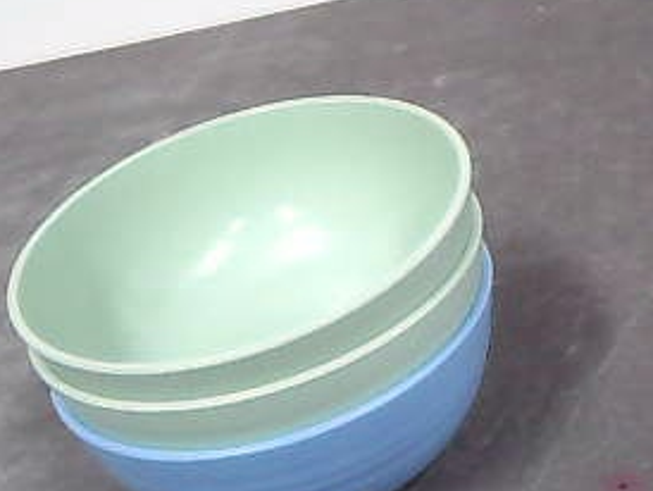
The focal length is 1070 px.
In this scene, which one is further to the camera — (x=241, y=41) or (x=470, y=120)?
(x=241, y=41)

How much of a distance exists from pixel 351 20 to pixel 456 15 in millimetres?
82

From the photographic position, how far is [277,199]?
1.324ft

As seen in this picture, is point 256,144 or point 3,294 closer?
point 256,144

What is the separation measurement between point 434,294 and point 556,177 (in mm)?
204

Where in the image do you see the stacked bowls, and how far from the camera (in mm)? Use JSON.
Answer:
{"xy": [260, 313], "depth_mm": 404}

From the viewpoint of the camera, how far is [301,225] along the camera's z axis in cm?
40.4

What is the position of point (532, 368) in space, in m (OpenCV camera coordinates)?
(0.068, 0.041, 0.351)

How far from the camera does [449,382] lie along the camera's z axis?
28.3 cm

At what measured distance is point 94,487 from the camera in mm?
358

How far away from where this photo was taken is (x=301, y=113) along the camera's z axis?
14.47 inches

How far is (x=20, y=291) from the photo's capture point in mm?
312

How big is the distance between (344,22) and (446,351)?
0.48 m

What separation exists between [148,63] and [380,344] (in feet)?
1.76

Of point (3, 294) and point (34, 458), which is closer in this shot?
point (34, 458)

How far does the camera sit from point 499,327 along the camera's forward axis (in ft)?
1.24

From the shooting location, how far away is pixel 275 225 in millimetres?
408

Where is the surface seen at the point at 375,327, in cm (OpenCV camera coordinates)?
(1.2, 2.0, 26.2)
